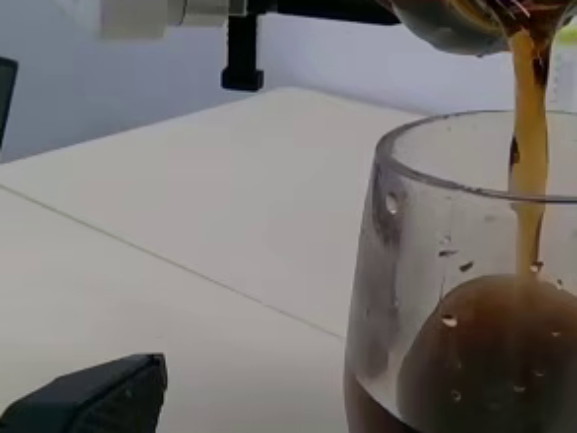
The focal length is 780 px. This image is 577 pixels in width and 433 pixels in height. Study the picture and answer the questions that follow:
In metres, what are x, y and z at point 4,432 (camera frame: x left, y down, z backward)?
(0.026, 0.020, -0.071)

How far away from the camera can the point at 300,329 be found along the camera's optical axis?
16.55 inches

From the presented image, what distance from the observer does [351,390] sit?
0.147 m

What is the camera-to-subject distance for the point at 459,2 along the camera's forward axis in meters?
0.133

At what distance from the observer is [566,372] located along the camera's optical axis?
0.119 metres

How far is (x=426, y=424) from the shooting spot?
12.8cm

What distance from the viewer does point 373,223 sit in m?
0.138

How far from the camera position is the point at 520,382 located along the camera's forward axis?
0.120 m

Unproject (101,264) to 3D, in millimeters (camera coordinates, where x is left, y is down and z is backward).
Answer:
(120, 32, -511)

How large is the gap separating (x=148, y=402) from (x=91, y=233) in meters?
0.478

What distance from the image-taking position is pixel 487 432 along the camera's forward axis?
0.122 meters

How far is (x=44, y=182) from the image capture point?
665 mm

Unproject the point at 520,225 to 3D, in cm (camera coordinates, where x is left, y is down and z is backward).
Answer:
(-3.5, 0.1, -11.8)
